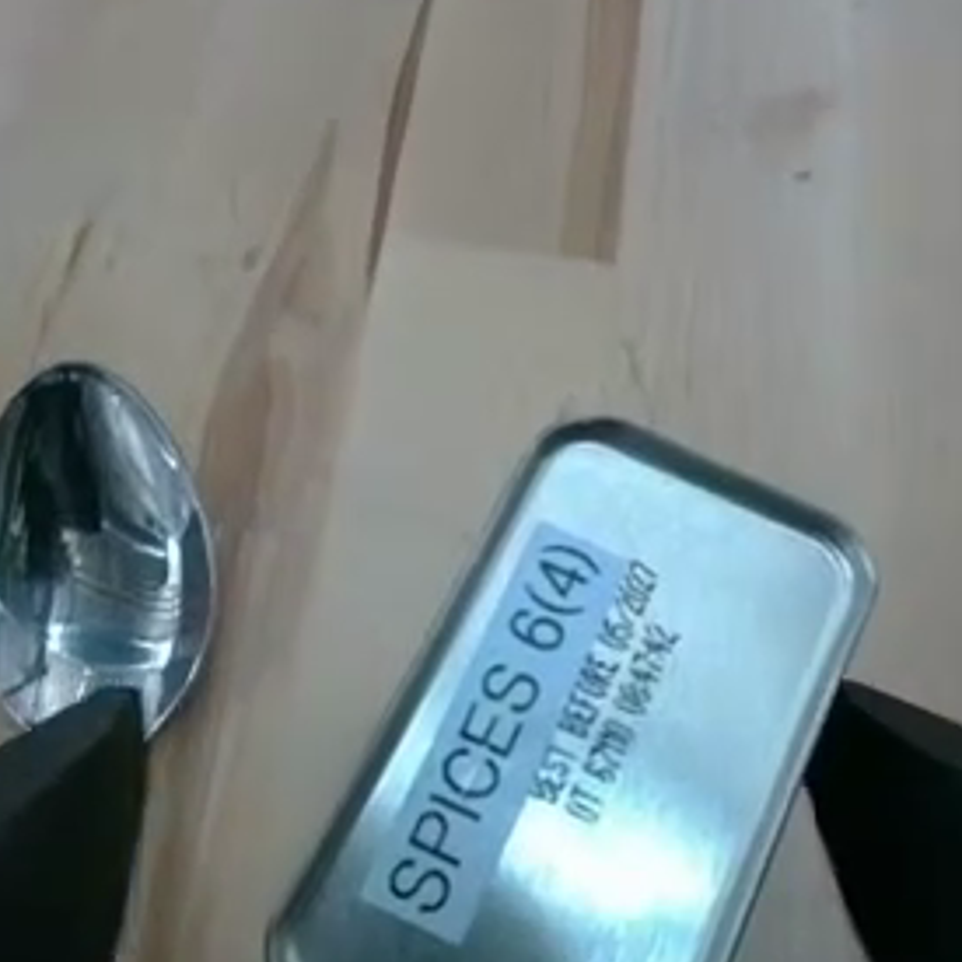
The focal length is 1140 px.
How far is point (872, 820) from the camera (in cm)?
9.3
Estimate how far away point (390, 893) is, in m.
0.090
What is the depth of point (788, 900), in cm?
16.6
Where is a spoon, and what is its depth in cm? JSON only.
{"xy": [82, 508], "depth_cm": 16.8}
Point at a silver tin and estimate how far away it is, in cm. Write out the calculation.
Location: (501, 939)
Opposite edges: (403, 686), (760, 879)
Apparent size = sqrt((760 - 403)**2 + (879 - 686)**2) = 406 px
True size ~ 3.3 cm
Depth = focal length * true size / apparent size = 1140 * 3.3 / 406 = 9.3 cm
